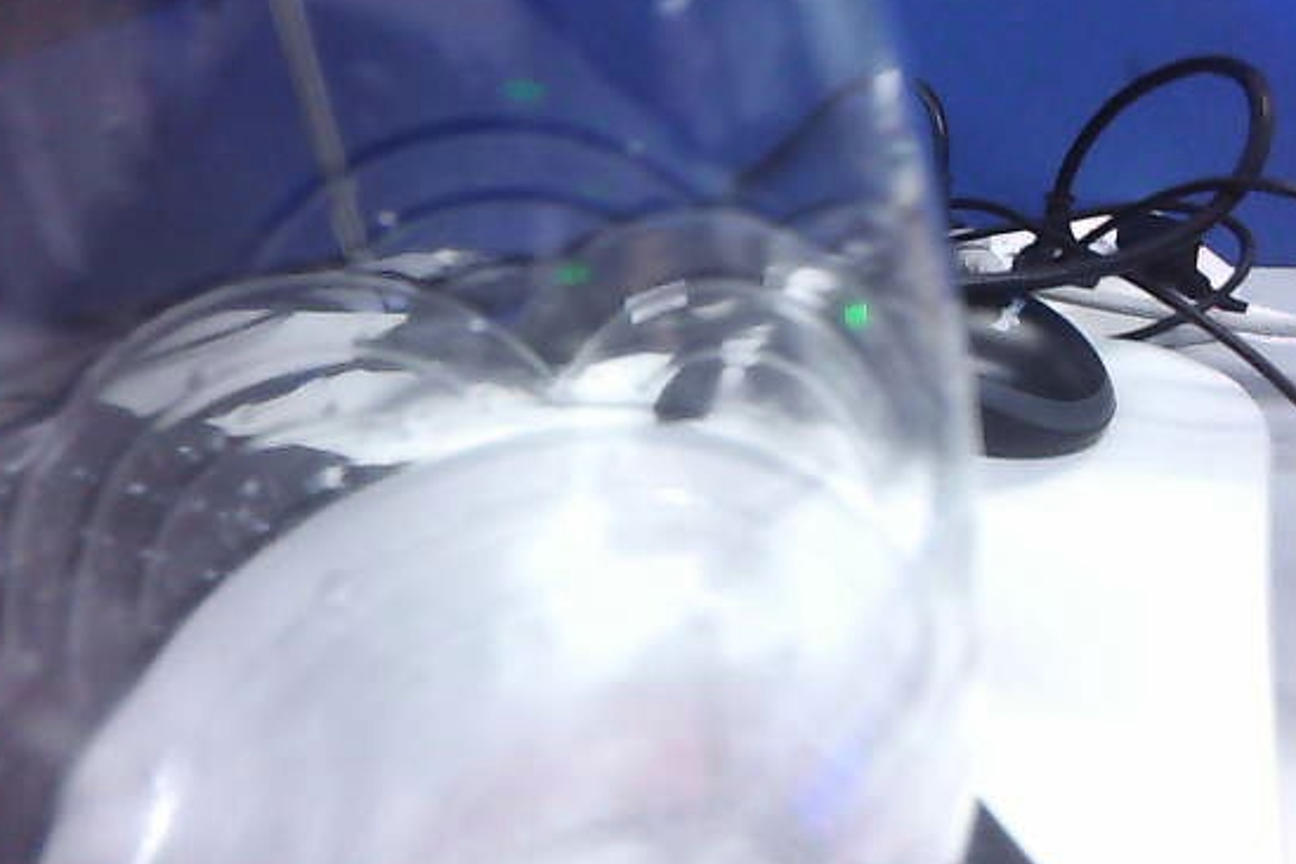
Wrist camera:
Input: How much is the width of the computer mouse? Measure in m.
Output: 0.033
